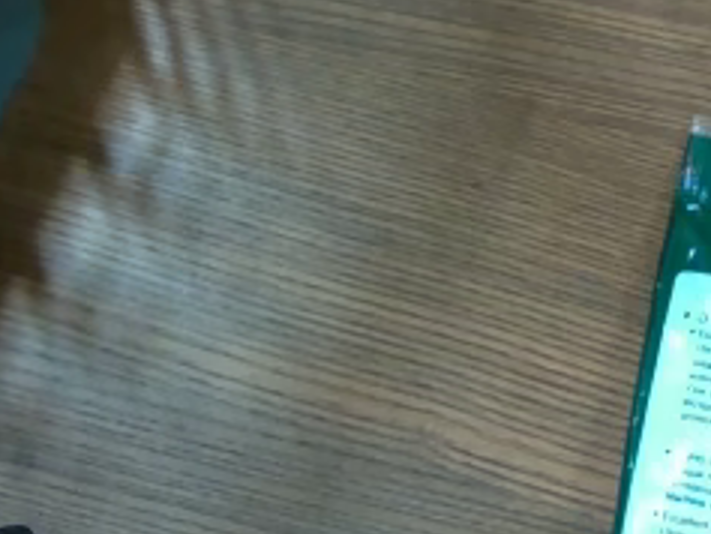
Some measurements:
**Estimate how far point (61, 16) lies from point (565, 43) in the physical scene. No need to be exact. Say it as you would aloud.**
fourteen centimetres

**Tell me if point (565, 43) is farther away than point (703, 523). True or false?**
true

**dist point (232, 358) to point (514, 421)? No need to be exact. Say it as you would aloud.**
eight centimetres

**When you look at this picture and think about how far things are from the camera, which would you say is nearer, point (61, 16) or point (514, 421)?**
point (514, 421)

**What is the distance between the camera and point (232, 358)? No need to be exact. Say it as you would aloud.**
twenty-seven centimetres

**I want to know how far point (178, 298) is from the camera. No need to be exact. Say it as you would aloud.**
twenty-eight centimetres

